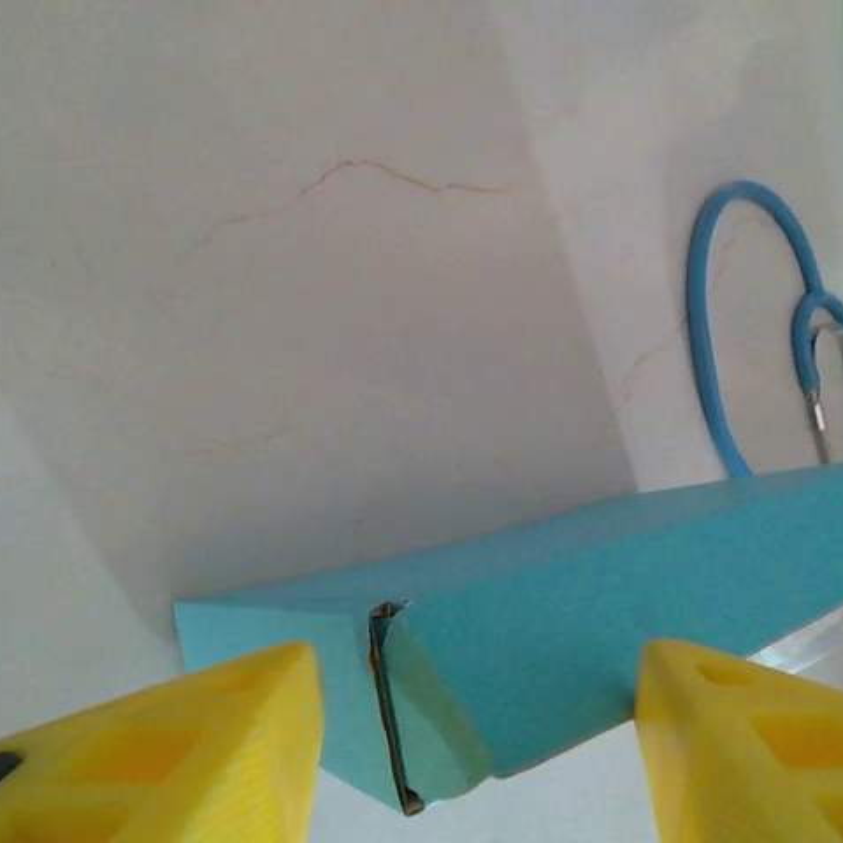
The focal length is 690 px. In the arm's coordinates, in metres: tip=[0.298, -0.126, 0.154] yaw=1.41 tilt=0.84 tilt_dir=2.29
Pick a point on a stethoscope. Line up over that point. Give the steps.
Stethoscope: pixel (701, 332)
Going straight down, the gripper lands at: (476, 677)
Offset right in the image: about 0.228 m
Offset up in the image: about 0.118 m
Image right, in the arm's axes = (cos(yaw), sin(yaw)) = (cos(1.41), sin(1.41)) = (0.160, 0.987)
Image up, in the arm's axes = (-sin(yaw), cos(yaw)) = (-0.987, 0.160)
Move = offset right * image right + offset up * image up = 0.228 * (0.160, 0.987) + 0.118 * (-0.987, 0.160) = (-0.080, 0.244) m
New position = tip + move = (0.298, -0.126) + (-0.080, 0.244) = (0.218, 0.118) m
Length of the move = sqrt((-0.080)^2 + 0.244^2) = 0.257 m
Lined up before moving (within 0.02 m)? 0.257 >= 0.02, so no
